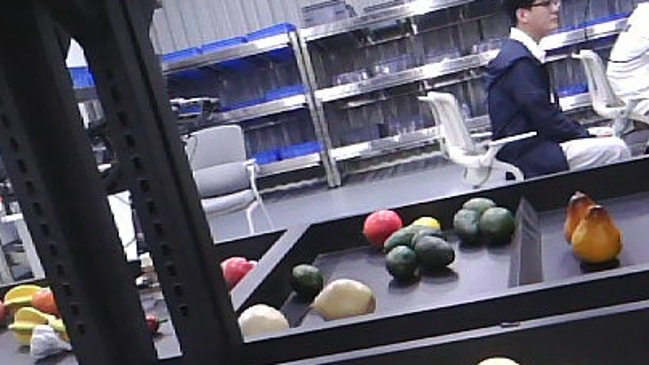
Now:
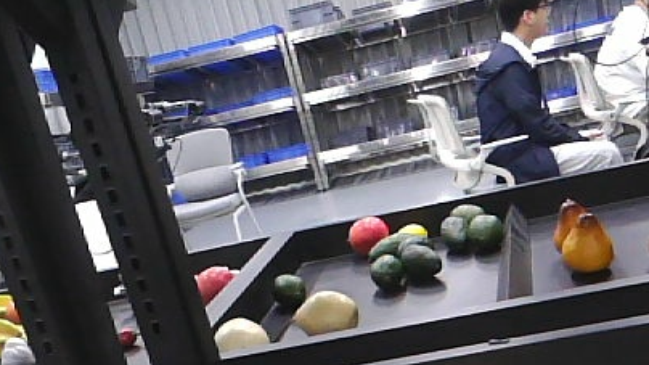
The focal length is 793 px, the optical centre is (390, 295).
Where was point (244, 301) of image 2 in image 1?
[264, 290]
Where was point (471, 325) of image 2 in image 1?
[483, 310]
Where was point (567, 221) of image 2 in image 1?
[577, 212]
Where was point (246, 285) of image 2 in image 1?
[265, 274]
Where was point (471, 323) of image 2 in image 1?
[483, 308]
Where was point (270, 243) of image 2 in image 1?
[287, 235]
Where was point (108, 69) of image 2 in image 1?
[141, 65]
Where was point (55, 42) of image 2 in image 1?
[91, 39]
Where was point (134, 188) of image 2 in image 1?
[164, 179]
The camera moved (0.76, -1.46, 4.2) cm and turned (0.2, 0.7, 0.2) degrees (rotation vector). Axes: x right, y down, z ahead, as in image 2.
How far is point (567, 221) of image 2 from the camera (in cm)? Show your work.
Match in image 1: (577, 212)
Lens distortion: small
Without the rotation = (577, 212) rotated by (-0.2, -0.7, -0.2) degrees = (566, 214)
Parallax in y = 214 − 221 = -7 px, too small to triangulate
Estimated depth ≈ 121.8 cm
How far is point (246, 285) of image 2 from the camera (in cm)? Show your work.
Match in image 1: (265, 274)
Lens distortion: small
Without the rotation = (265, 274) rotated by (-0.2, -0.7, -0.2) degrees = (255, 277)
Parallax in x = 255 − 246 = 9 px, too small to triangulate
Estimated depth ≈ 129.6 cm
